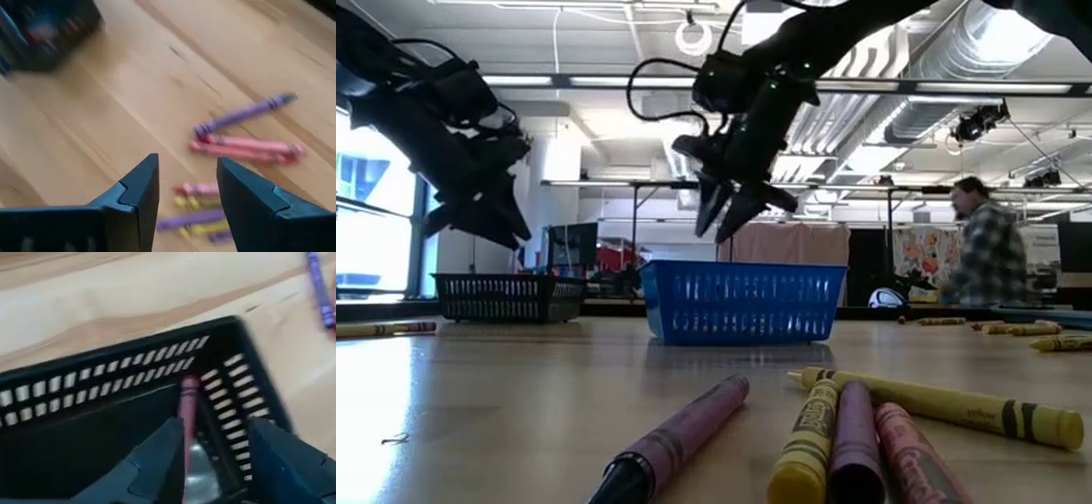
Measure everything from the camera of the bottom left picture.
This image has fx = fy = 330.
Query: Teleop check — nudging the hand 50 millimetres forward, would it still be short of the red crayon at pixel <187, 408>?
Result: Yes
Query: From the wrist camera view, is the red crayon at pixel <187, 408> on the gripper's left side?
Result: Yes
